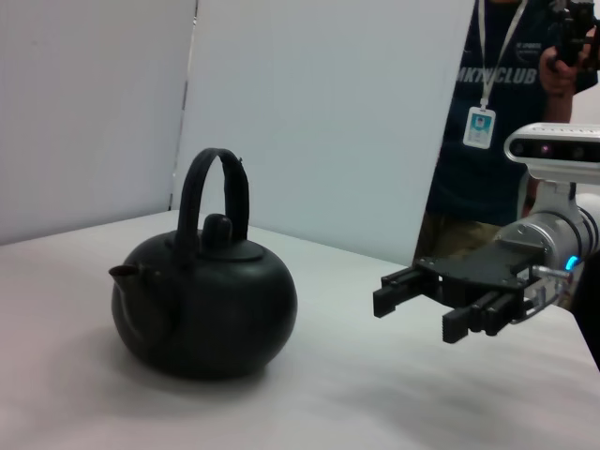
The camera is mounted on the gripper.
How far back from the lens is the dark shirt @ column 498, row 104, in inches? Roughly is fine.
52 inches, roughly.
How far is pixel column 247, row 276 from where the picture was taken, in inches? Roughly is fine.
15 inches.
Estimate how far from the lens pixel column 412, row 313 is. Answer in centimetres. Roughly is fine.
Roughly 63 centimetres.
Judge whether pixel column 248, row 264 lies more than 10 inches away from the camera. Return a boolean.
True
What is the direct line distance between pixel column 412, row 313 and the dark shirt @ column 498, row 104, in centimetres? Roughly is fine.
~87 centimetres
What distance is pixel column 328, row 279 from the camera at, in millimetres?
Pixel column 328, row 279 sits about 697 millimetres away.
